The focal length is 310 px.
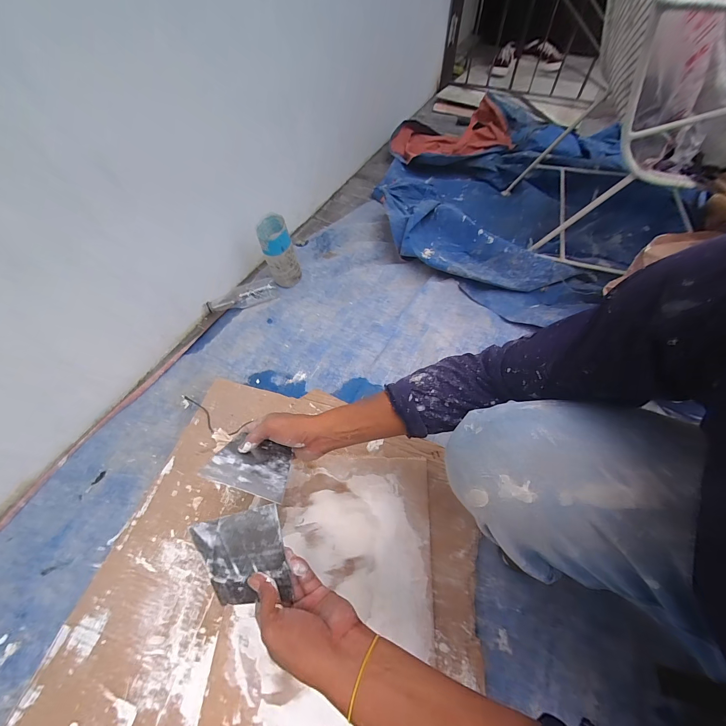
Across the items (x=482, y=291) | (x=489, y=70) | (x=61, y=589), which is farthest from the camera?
(x=489, y=70)

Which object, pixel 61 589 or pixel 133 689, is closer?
pixel 133 689

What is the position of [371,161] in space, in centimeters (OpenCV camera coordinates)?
(3.3, -79.4, 123.1)

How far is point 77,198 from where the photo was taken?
516 millimetres

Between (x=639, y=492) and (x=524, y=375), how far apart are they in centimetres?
13.2

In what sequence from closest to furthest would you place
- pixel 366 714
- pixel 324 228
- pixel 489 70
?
pixel 366 714
pixel 324 228
pixel 489 70

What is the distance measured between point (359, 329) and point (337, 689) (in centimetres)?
65.1

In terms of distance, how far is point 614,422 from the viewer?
0.287 meters

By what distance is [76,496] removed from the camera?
1.963 feet

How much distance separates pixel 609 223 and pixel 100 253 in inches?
51.07

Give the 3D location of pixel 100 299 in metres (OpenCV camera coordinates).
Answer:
(-0.494, -0.119, 0.588)

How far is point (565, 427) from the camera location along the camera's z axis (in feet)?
0.879

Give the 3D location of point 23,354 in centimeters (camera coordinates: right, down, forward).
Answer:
(-55.4, -1.4, 51.0)

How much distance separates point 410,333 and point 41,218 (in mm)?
701

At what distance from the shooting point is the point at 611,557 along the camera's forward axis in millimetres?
253

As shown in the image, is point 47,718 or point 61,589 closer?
point 47,718

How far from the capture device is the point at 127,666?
464mm

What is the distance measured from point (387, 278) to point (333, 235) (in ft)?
0.828

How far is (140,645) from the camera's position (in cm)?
47.5

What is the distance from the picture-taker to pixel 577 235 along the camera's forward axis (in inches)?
35.88

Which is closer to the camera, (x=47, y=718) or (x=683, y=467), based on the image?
(x=683, y=467)

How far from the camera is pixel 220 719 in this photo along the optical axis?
0.427 m

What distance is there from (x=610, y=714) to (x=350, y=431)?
53.7 cm
